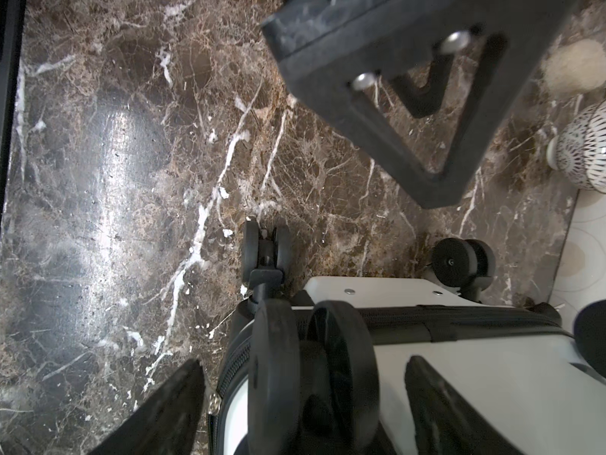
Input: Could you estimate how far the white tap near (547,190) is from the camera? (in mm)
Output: I don't see any white tap in this image.
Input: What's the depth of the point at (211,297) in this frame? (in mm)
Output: 278 mm, roughly.
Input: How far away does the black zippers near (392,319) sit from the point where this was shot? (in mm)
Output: Roughly 185 mm.
